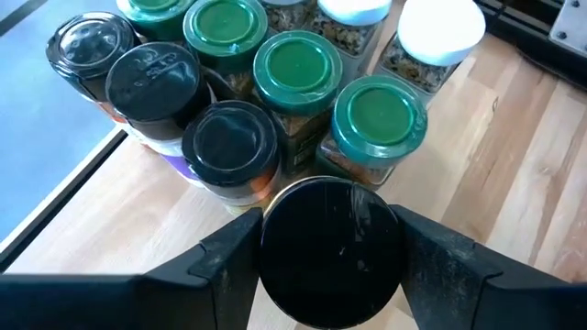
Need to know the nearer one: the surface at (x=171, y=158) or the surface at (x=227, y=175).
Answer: The surface at (x=227, y=175)
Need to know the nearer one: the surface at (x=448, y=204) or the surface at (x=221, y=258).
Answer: The surface at (x=221, y=258)
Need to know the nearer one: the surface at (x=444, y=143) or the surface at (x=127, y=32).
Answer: The surface at (x=127, y=32)
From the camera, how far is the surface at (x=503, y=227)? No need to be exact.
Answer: Approximately 11 inches
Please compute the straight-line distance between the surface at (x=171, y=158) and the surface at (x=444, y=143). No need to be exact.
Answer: Approximately 10 inches
